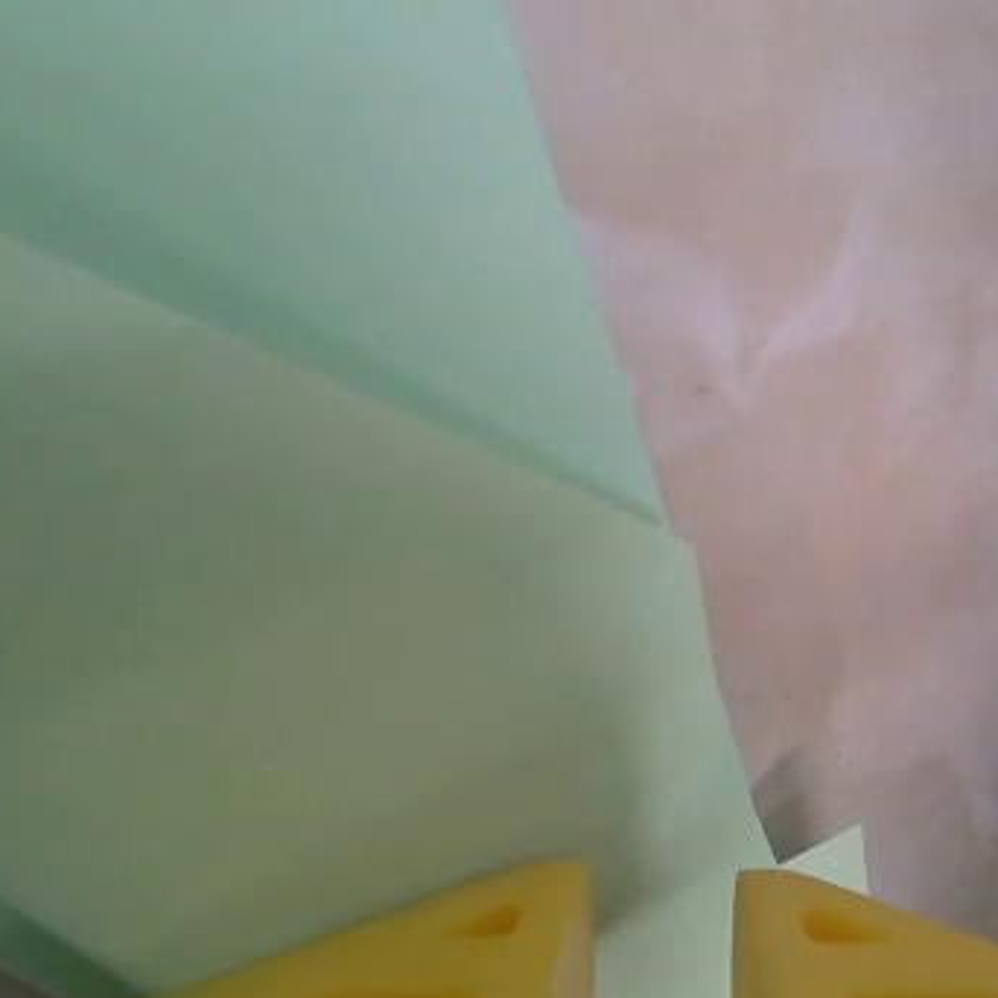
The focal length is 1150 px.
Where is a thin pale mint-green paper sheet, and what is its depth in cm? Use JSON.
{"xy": [196, 652], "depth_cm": 7.5}
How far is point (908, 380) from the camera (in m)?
0.12
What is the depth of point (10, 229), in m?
0.07
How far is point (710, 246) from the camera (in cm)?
10.3
